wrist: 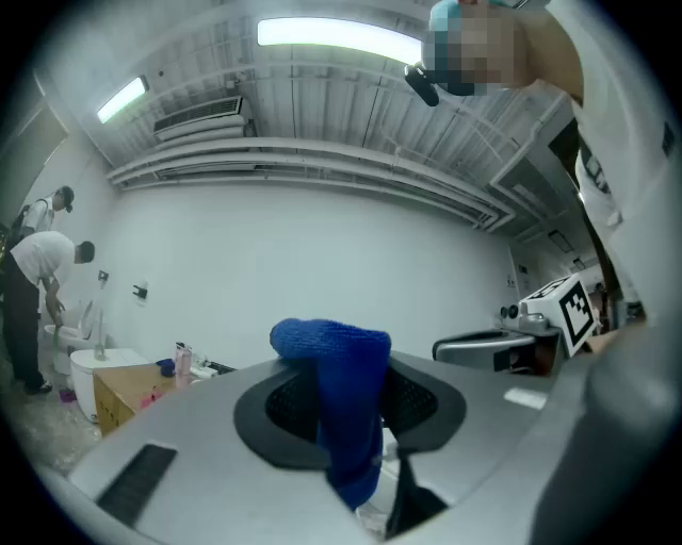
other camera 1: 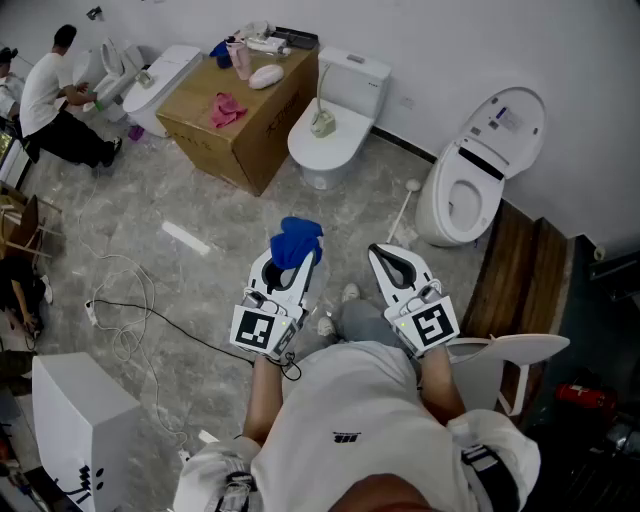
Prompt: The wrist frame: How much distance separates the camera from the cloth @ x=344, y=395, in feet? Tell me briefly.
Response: Roughly 0.3 ft.

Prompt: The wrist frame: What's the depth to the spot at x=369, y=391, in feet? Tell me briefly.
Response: Somewhere near 0.3 ft.

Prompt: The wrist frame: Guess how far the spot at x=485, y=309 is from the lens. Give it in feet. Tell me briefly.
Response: 4.6 ft from the camera.

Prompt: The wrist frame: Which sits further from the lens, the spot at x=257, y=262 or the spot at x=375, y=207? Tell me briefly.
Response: I think the spot at x=375, y=207.

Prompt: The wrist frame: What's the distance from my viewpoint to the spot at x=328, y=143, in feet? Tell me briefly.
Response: I'd say 3.8 ft.

